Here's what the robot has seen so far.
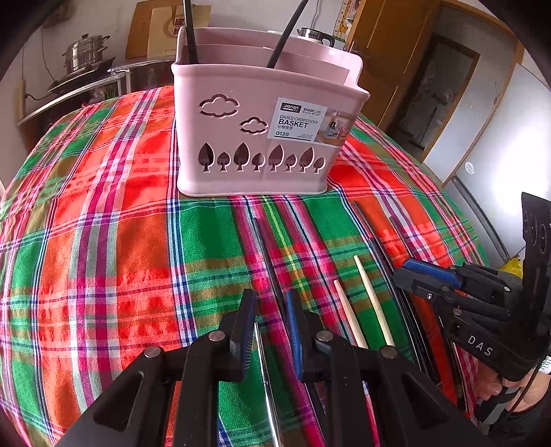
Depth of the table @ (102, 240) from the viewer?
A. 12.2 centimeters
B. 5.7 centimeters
A. 12.2 centimeters
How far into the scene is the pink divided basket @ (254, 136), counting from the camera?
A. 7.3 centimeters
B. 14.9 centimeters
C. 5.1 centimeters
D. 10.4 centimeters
B. 14.9 centimeters
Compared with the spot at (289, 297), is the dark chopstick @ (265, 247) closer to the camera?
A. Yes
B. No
B. No
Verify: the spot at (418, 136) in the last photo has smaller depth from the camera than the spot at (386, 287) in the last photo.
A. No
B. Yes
A. No
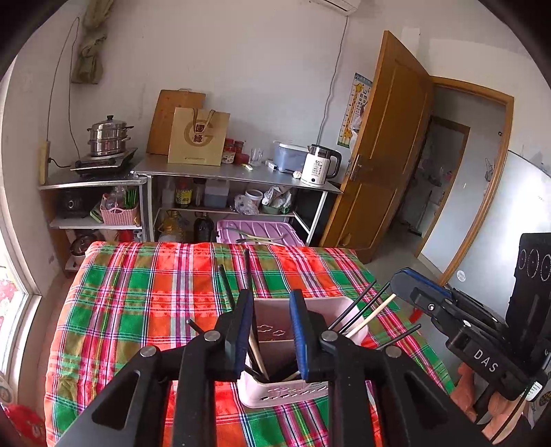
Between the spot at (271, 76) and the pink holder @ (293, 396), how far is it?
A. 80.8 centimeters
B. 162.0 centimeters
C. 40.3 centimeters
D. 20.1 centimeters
B. 162.0 centimeters
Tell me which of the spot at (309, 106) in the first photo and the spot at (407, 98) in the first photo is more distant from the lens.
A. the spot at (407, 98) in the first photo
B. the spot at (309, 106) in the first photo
A. the spot at (407, 98) in the first photo
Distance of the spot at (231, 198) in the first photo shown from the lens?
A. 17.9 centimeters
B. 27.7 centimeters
A. 17.9 centimeters
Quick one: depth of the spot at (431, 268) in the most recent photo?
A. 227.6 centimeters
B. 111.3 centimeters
A. 227.6 centimeters
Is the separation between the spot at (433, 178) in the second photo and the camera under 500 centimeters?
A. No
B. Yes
B. Yes
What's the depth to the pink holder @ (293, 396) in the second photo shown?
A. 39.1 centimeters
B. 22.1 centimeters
B. 22.1 centimeters
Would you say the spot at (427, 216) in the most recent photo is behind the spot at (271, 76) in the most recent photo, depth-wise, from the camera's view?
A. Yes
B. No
A. Yes
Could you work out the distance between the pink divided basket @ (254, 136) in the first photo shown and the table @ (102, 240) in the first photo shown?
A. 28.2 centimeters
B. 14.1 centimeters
B. 14.1 centimeters
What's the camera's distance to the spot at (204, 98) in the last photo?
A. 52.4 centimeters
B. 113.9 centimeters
B. 113.9 centimeters
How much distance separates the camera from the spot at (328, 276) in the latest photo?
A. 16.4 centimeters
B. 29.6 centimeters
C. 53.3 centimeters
C. 53.3 centimeters
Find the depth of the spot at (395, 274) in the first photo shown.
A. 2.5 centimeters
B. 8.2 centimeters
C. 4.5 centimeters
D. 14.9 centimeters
D. 14.9 centimeters
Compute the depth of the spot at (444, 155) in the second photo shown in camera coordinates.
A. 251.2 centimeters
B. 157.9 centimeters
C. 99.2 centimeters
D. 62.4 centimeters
A. 251.2 centimeters
